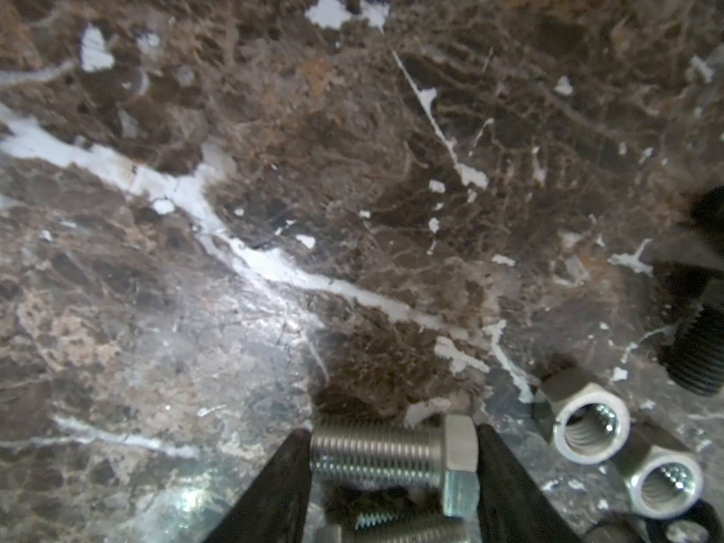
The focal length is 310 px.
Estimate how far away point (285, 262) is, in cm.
9.3
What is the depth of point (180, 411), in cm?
10.1
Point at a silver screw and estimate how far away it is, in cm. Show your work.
Location: (368, 453)
Edge pixels: (312, 470), (477, 465)
Size in the image = sqrt((477 - 312)^2 + (470 - 465)^2) = 165 px
Real size ≈ 4.8 cm
Distance = focal length * real size / size in the image = 310 * 4.8 / 165 = 9.0 cm
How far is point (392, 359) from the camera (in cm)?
10.0
